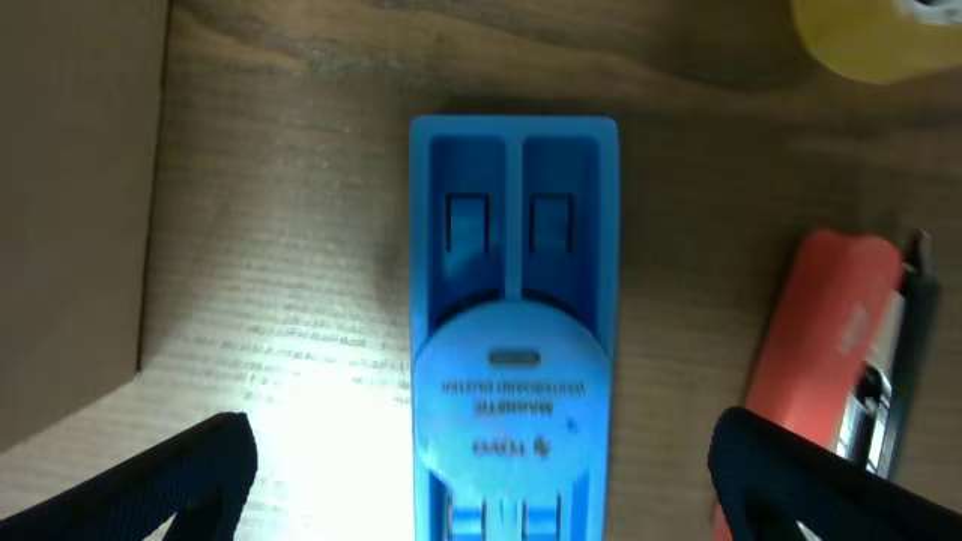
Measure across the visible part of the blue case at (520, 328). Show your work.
True size ≈ 5.2 cm
Edge pixels: (411, 328), (615, 328)
Apparent size = 615 - 411 = 204 px
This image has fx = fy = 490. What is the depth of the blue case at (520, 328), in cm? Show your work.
Depth = focal length × true size / apparent size = 490 × 5.2 / 204 = 12.5 cm
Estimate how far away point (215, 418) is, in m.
0.086
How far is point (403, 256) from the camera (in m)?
0.144
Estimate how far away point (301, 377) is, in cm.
14.9
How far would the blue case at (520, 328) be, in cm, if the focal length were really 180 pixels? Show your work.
Depth = focal length × true size / apparent size = 180 × 5.2 / 204 = 4.6 cm
